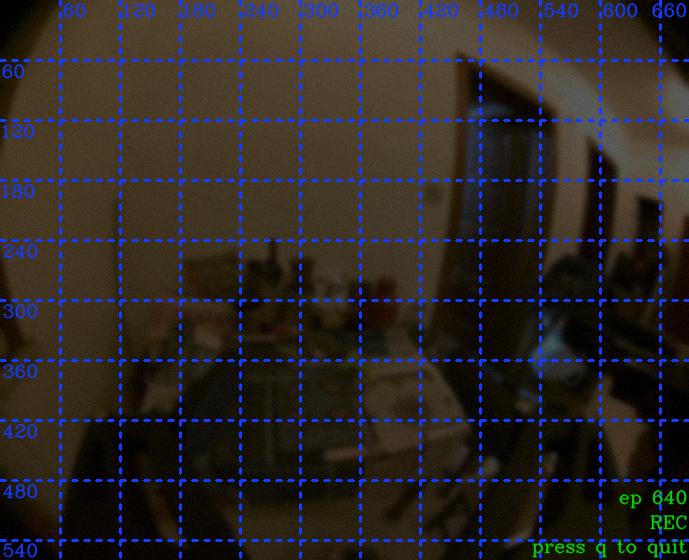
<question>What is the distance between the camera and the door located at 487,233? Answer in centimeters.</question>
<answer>173.9cm</answer>
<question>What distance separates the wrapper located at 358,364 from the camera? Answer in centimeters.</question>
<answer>61.9cm</answer>
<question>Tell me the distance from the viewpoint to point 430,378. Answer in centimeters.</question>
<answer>63.9cm</answer>
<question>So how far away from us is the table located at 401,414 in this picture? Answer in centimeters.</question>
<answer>51.6cm</answer>
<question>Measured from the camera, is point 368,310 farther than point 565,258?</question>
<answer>no</answer>
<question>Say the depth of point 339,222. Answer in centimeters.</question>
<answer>100.9cm</answer>
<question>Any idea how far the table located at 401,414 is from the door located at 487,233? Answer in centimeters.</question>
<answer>166.3cm</answer>
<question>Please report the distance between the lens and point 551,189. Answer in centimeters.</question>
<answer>119.1cm</answer>
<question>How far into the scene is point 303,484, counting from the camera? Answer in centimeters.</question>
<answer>40.3cm</answer>
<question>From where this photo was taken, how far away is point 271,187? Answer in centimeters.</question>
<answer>90.4cm</answer>
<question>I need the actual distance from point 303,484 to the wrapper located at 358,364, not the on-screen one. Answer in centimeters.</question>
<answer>31.5cm</answer>
